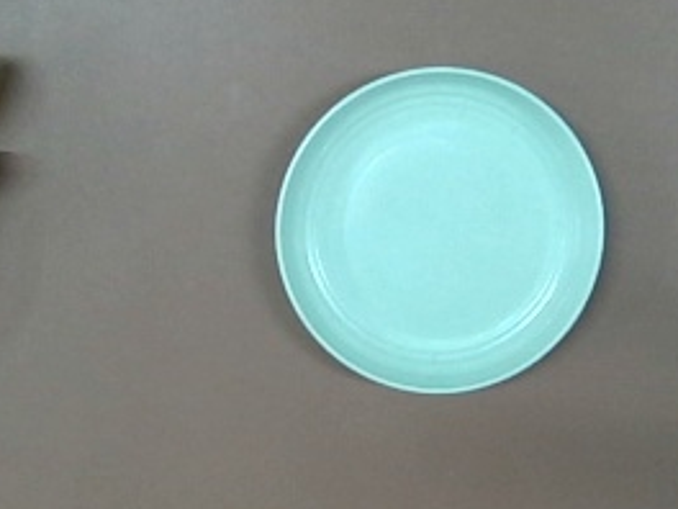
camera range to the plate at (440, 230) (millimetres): 626
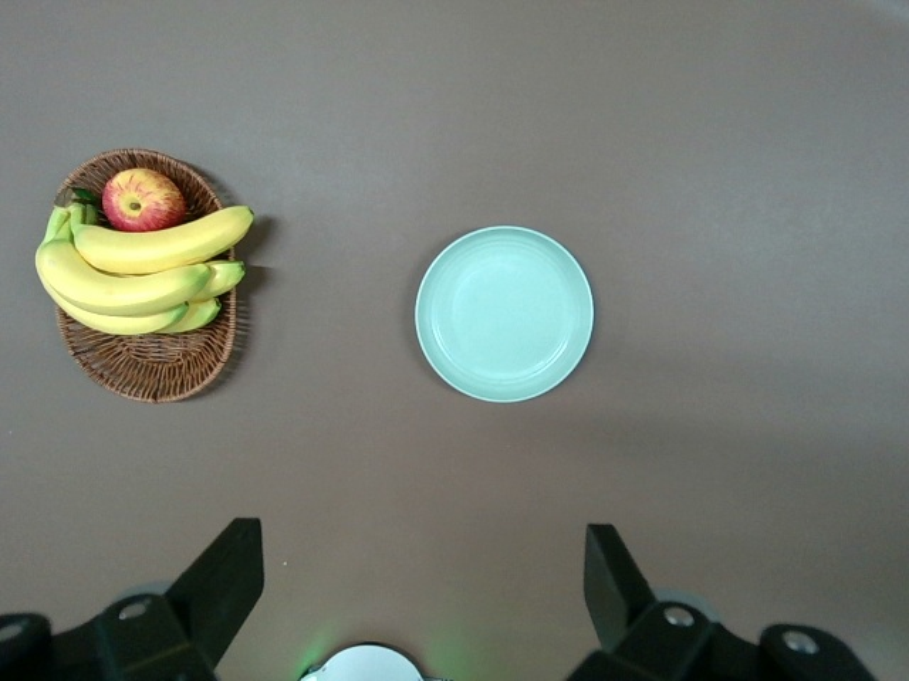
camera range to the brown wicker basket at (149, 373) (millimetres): 645
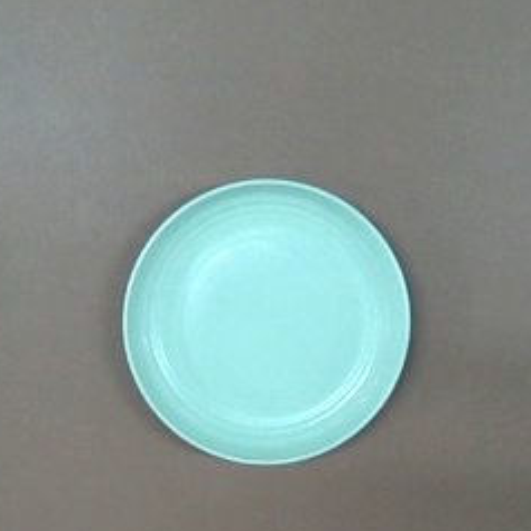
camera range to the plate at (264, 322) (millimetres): 620
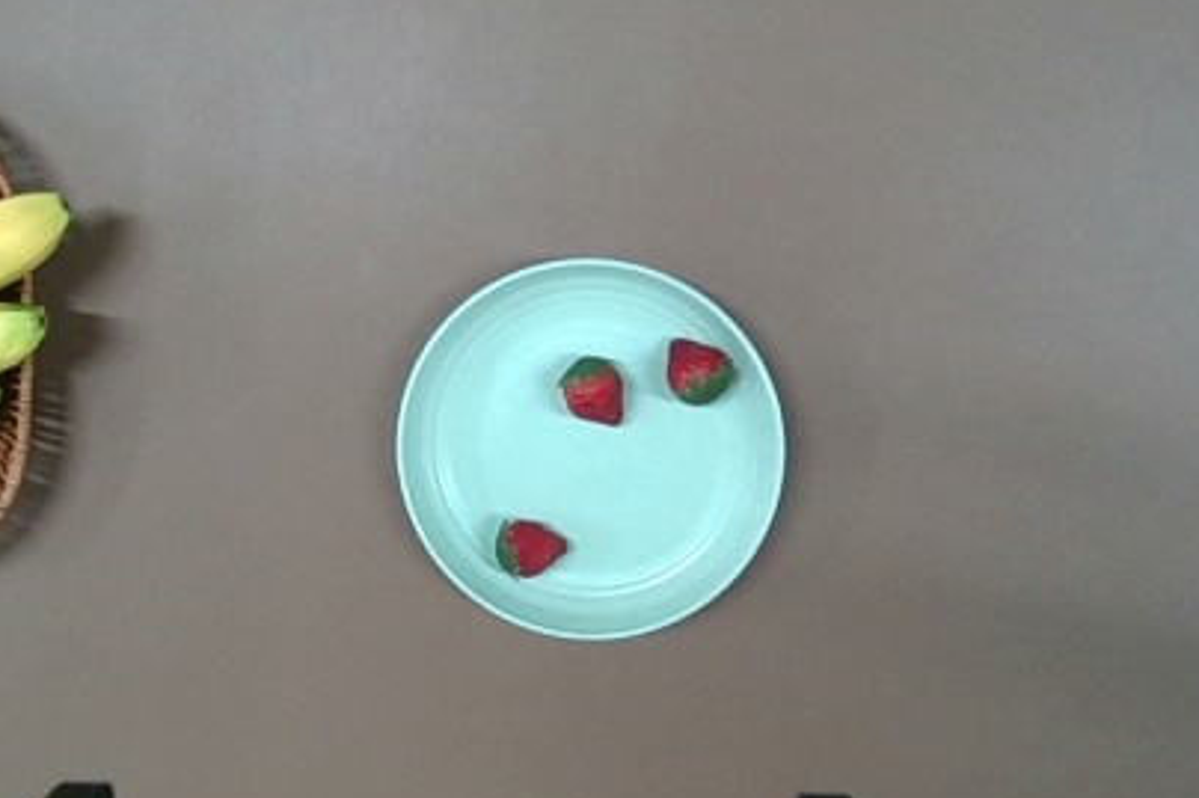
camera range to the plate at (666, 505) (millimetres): 609
